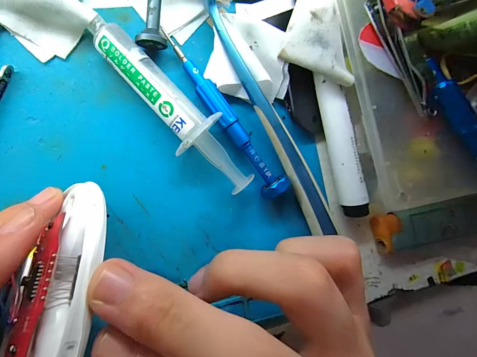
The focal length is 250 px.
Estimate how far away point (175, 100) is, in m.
0.12
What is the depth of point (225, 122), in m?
0.13
